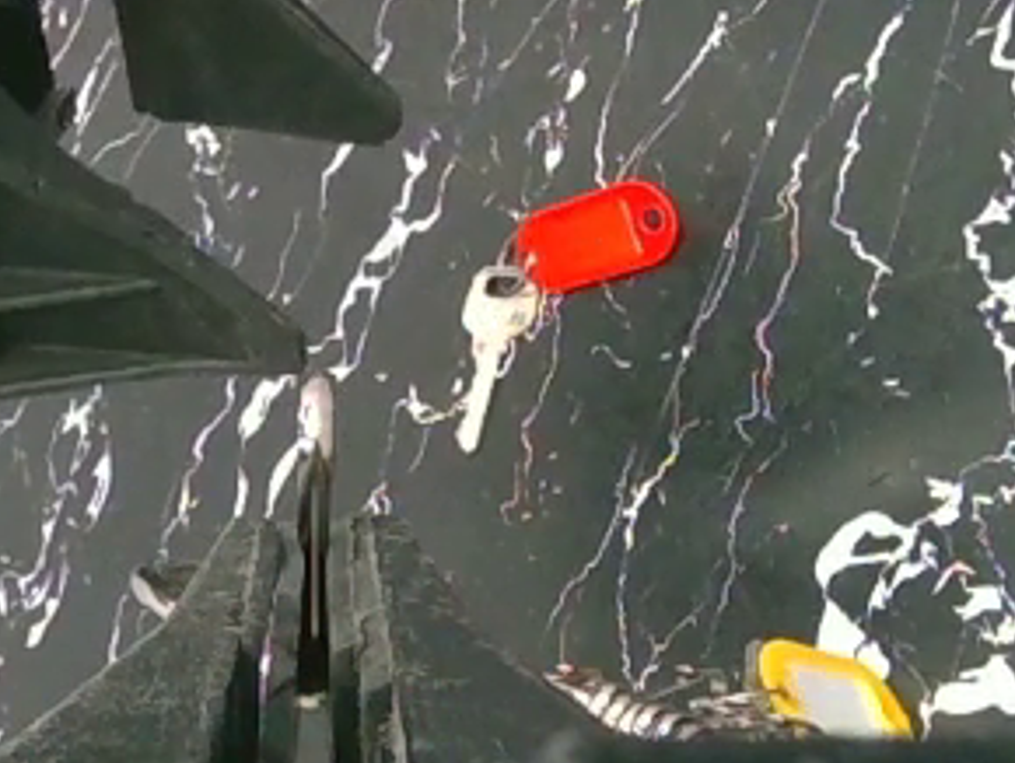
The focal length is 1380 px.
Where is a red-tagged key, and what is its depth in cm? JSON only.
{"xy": [617, 229], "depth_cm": 34.8}
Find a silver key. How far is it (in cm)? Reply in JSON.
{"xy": [502, 299], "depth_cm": 38.6}
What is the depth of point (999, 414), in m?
0.274
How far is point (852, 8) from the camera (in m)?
0.329
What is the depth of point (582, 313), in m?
0.363
